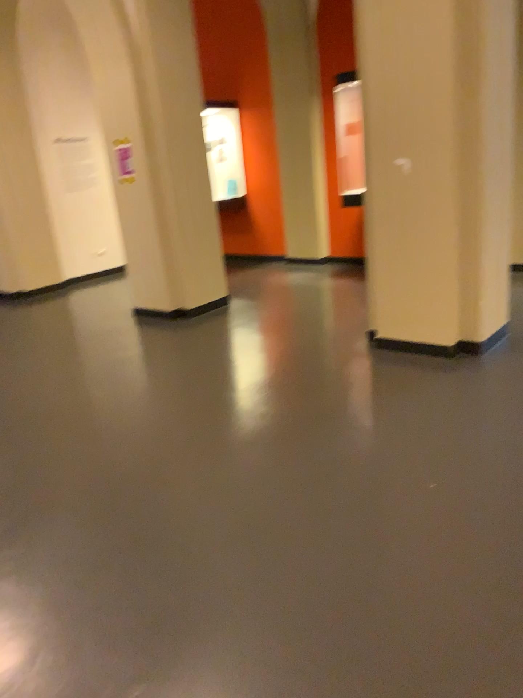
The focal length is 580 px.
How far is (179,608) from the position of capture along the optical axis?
1.94 m

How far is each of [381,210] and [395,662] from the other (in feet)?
9.29

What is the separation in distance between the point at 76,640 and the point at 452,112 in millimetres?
3275

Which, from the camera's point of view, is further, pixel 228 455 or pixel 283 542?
pixel 228 455

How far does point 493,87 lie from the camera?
11.8ft

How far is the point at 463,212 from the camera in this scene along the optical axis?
3633 millimetres

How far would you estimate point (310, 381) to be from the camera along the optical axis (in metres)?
3.73

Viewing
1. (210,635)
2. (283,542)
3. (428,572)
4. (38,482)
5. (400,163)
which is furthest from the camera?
(400,163)

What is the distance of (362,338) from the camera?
14.7ft

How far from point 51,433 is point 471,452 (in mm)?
2297

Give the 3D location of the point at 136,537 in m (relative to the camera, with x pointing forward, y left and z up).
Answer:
(2.34, 0.50, -0.79)

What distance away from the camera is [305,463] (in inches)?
109

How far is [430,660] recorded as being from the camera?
1648mm

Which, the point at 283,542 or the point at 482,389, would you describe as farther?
the point at 482,389

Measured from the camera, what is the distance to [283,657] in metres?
1.71

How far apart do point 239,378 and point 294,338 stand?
2.97 ft

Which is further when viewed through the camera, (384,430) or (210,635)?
(384,430)

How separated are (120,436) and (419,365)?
1.95 m

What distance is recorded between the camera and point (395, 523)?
2.25m

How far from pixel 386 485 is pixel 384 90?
240cm

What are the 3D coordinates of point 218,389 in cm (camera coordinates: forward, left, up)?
(375, 27, -31)

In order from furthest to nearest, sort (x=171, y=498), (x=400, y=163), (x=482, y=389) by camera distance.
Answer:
(x=400, y=163)
(x=482, y=389)
(x=171, y=498)

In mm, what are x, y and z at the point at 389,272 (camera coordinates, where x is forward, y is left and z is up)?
(3910, -871, 463)
